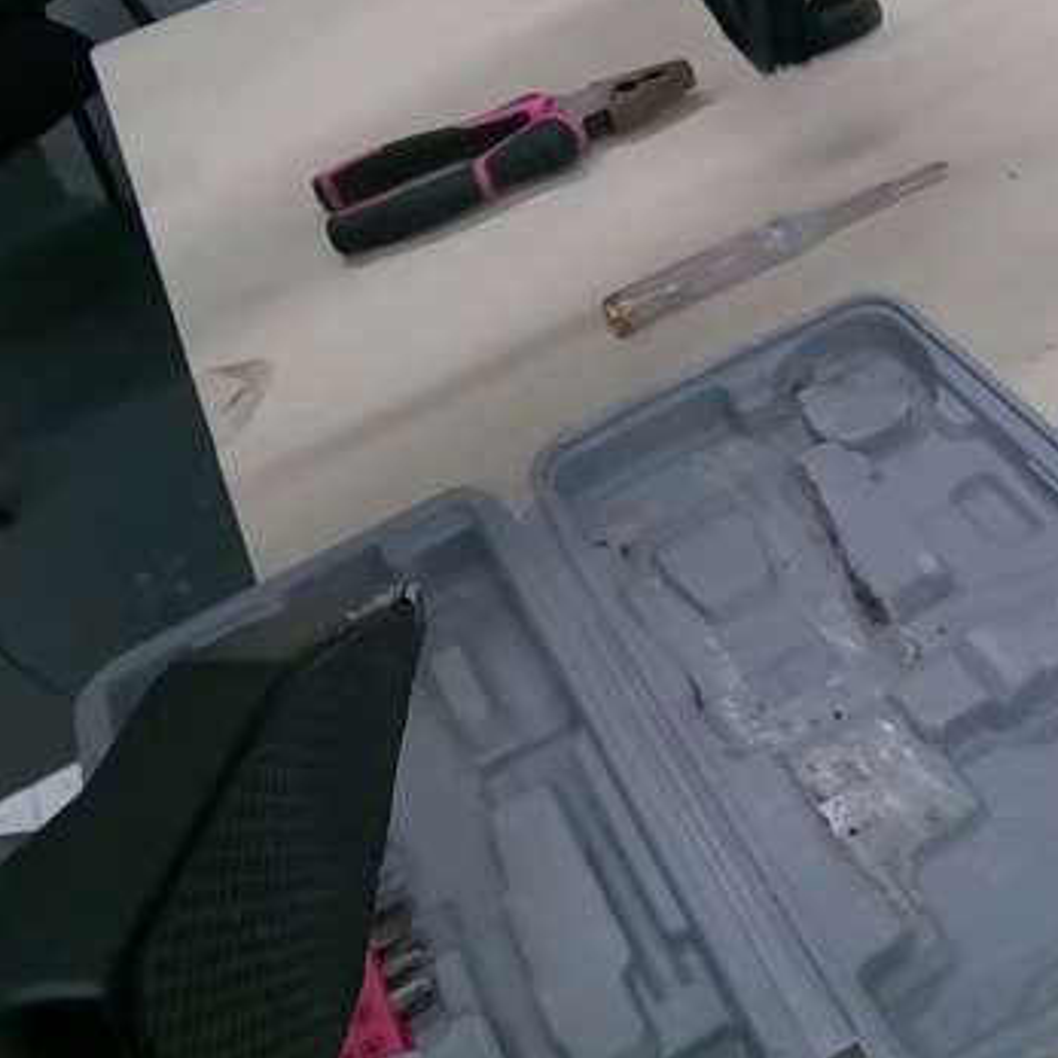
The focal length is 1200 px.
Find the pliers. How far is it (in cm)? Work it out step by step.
Position in the image: (416, 181)
Edges: (328, 220), (690, 65)
Apparent span = √((690 - 328)² + (220 - 65)²) = 394 px
True span ≈ 15.5 cm
Depth = focal length × true span / apparent span = 1200 × 15.5 / 394 = 47.2 cm
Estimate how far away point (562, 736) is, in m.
0.276
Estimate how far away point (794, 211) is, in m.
0.420
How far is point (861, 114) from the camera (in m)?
0.462
